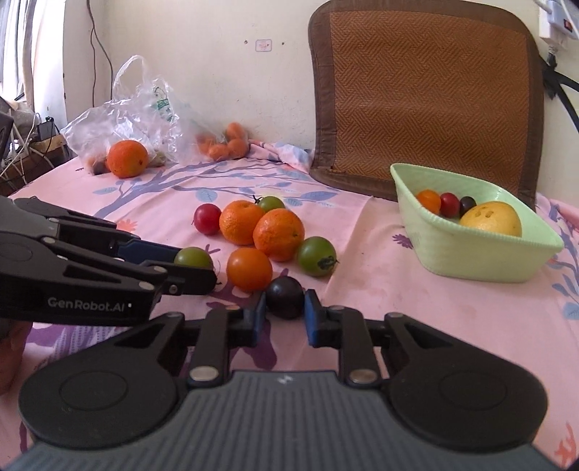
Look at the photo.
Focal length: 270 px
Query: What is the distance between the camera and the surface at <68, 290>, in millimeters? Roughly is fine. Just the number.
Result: 74
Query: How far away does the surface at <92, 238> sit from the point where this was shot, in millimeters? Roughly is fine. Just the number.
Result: 144
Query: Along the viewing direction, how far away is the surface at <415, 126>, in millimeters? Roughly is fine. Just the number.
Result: 355
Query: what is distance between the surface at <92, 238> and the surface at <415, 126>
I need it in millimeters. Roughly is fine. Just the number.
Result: 423
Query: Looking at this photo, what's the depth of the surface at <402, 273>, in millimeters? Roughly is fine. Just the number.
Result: 200
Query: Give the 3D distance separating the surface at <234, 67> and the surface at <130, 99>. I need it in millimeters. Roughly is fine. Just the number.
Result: 216
